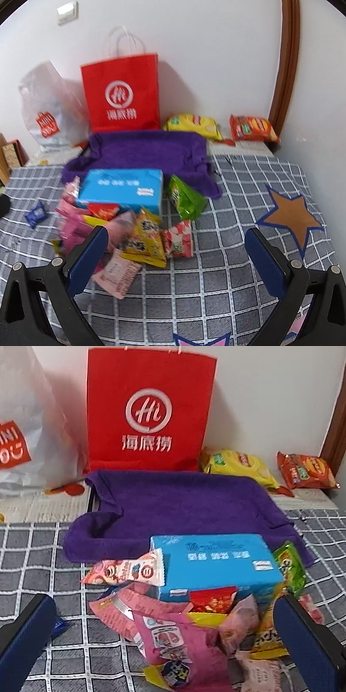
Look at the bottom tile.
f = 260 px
depth from camera for the white plastic bag at column 0, row 418
A. 0.078 m B. 0.037 m C. 0.163 m D. 0.341 m
Answer: D
Between the grey checked cloth at column 9, row 566 and the red paper bag at column 148, row 410, which is nearer the lens?
A. the red paper bag B. the grey checked cloth
Answer: B
Measure the surface at column 262, row 555 to the blue box at column 216, row 566, straight line.
A. 0.148 m B. 0.216 m C. 0.069 m D. 0.101 m
Answer: C
What's the as-the-crow-flies distance from the purple cloth-lined tray at column 170, row 507 to the white plastic bag at column 0, row 418?
A. 0.342 m B. 0.190 m
Answer: A
